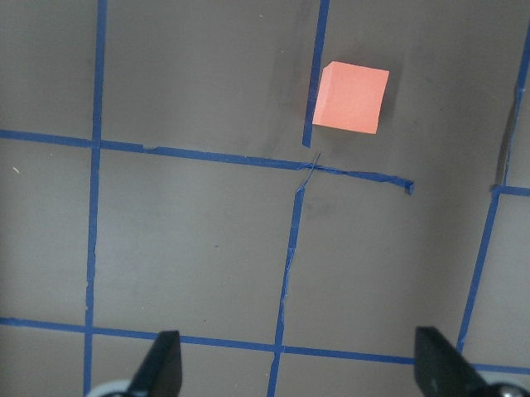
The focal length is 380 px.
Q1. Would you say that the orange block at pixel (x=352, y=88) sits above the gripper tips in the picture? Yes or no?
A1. Yes.

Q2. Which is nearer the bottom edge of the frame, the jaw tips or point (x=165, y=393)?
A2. Point (x=165, y=393).

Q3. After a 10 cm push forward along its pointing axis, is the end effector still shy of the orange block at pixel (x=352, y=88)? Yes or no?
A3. Yes.

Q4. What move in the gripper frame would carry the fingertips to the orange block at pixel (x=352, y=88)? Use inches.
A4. right by 2.8 / up by 5.7 / forward by 9.4

